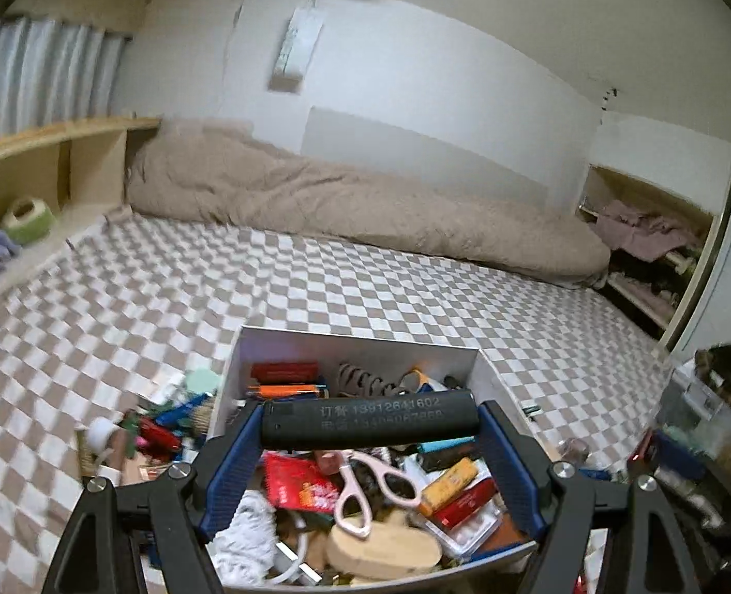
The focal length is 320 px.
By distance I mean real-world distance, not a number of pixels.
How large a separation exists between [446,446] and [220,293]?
18.99 inches

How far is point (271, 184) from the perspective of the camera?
3.020 ft

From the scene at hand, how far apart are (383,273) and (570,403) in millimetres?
545

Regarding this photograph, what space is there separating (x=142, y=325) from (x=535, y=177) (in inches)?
62.99

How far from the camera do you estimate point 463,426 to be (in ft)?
0.330

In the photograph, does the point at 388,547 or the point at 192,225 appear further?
the point at 192,225

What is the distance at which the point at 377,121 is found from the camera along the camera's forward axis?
110.4 centimetres

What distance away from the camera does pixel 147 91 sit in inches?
33.14

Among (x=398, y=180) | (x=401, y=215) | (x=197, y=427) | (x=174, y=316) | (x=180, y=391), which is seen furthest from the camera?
(x=398, y=180)

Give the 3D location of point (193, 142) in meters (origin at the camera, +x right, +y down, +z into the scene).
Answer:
(-0.533, -0.495, 0.806)

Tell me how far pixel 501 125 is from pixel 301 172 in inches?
35.35

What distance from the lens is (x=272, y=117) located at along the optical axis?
103.2 cm

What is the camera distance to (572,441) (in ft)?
1.251

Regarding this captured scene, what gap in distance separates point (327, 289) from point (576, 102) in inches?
61.62

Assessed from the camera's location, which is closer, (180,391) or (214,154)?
(180,391)

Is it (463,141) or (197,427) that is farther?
(463,141)

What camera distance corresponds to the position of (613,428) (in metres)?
0.450

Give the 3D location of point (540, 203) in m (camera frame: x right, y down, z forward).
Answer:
(0.867, -0.482, 1.371)

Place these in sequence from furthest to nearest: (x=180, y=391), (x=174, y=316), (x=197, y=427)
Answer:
1. (x=174, y=316)
2. (x=180, y=391)
3. (x=197, y=427)

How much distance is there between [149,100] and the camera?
86.4 centimetres

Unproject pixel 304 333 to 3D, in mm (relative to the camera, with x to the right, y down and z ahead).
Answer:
(-67, 39, 342)

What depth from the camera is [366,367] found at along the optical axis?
0.377 m

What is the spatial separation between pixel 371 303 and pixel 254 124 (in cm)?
87.5
